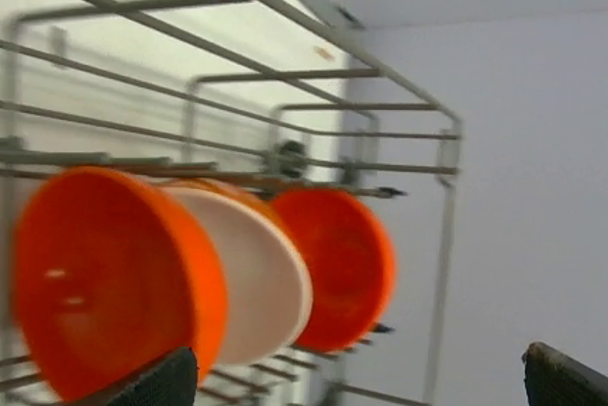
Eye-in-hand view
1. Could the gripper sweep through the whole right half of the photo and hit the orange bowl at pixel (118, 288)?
no
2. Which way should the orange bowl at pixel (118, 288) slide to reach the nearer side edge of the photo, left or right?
left
